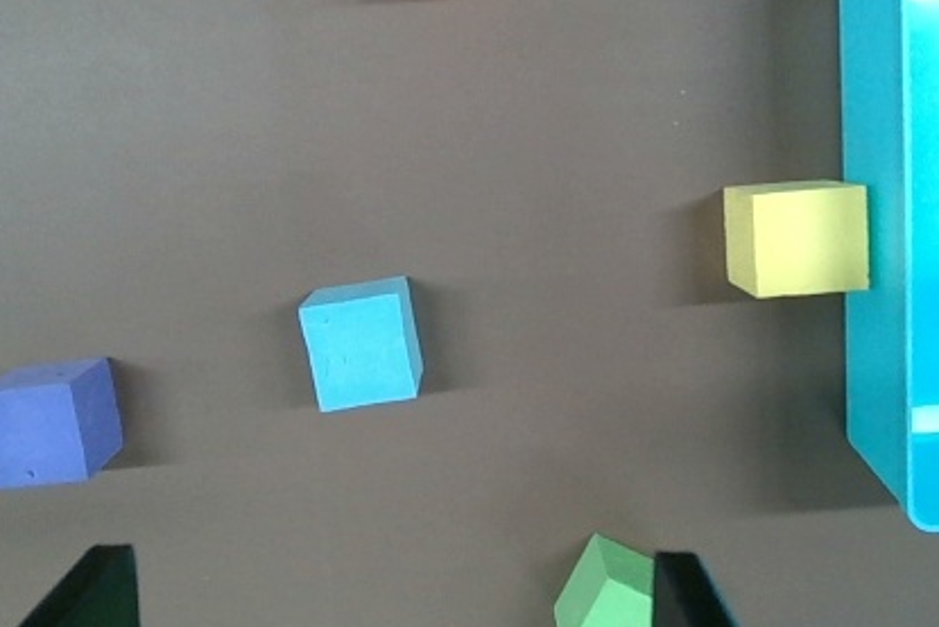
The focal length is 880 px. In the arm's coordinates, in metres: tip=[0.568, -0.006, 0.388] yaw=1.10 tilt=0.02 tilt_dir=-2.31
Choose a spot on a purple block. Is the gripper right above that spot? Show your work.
Purple block: at (44, 419)
Where the gripper would land: (452, 279)
Offset right in the image ≈ -0.238 m
Offset up in the image ≈ -0.073 m
Image right, in the arm's axes = (cos(yaw), sin(yaw)) = (cos(1.10), sin(1.10)) = (0.454, 0.891)
Image up, in the arm's axes = (-sin(yaw), cos(yaw)) = (-0.891, 0.454)
Move = offset right × image right + offset up × image up = -0.238 × (0.454, 0.891) + (-0.073) × (-0.891, 0.454) = (-0.043, -0.245) m
Target = tip + move = (0.568, -0.006) + (-0.043, -0.245) = (0.525, -0.251) m
Length of the move = √((-0.043)² + (-0.245)²) = 0.249 m
Lined up (within 0.02 m)? 0.249 ≥ 0.02, so no
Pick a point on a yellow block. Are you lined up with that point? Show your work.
Yellow block: at (795, 232)
Where the gripper would land: (452, 279)
Offset right in the image ≈ 0.193 m
Offset up in the image ≈ 0.033 m
Image right, in the arm's axes = (cos(yaw), sin(yaw)) = (cos(1.10), sin(1.10)) = (0.454, 0.891)
Image up, in the arm's axes = (-sin(yaw), cos(yaw)) = (-0.891, 0.454)
Move = offset right × image right + offset up × image up = 0.193 × (0.454, 0.891) + 0.033 × (-0.891, 0.454) = (0.058, 0.187) m
Target = tip + move = (0.568, -0.006) + (0.058, 0.187) = (0.626, 0.181) m
Length of the move = √(0.058² + 0.187²) = 0.196 m
Lined up (within 0.02 m)? 0.196 ≥ 0.02, so no
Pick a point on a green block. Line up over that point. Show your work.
Green block: at (602, 610)
Where the gripper would land: (452, 279)
Offset right in the image ≈ 0.089 m
Offset up in the image ≈ -0.193 m
Image right, in the arm's axes = (cos(yaw), sin(yaw)) = (cos(1.10), sin(1.10)) = (0.454, 0.891)
Image up, in the arm's axes = (-sin(yaw), cos(yaw)) = (-0.891, 0.454)
Move = offset right × image right + offset up × image up = 0.089 × (0.454, 0.891) + (-0.193) × (-0.891, 0.454) = (0.212, -0.008) m
Target = tip + move = (0.568, -0.006) + (0.212, -0.008) = (0.780, -0.014) m
Length of the move = √(0.212² + (-0.008)²) = 0.212 m
Lined up already (within 0.02 m)? 0.212 ≥ 0.02, so no
